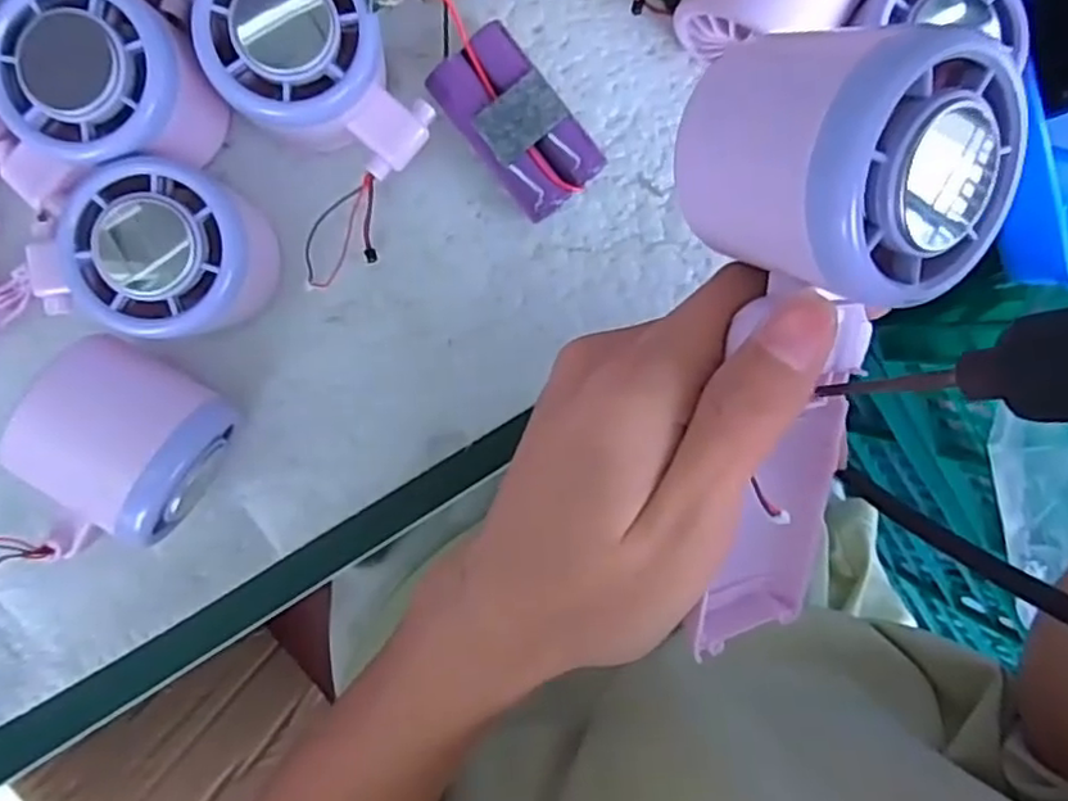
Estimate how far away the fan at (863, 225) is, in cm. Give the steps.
Endpoints: (763, 34), (791, 619)
Physical span ≈ 15.2 cm
Span in pixels = sqrt((791 - 763)^2 + (619 - 34)^2) = 586 px
Focal length ≈ 790 px
Distance = focal length * physical span / span in pixels = 790 * 15.2 / 586 = 20.5 cm
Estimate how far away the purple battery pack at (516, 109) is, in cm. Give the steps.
Endpoints: (454, 54), (572, 195)
Physical span ≈ 6.8 cm
Span in pixels = sqrt((572 - 454)^2 + (195 - 54)^2) = 184 px
Distance = focal length * physical span / span in pixels = 790 * 6.8 / 184 = 29.2 cm
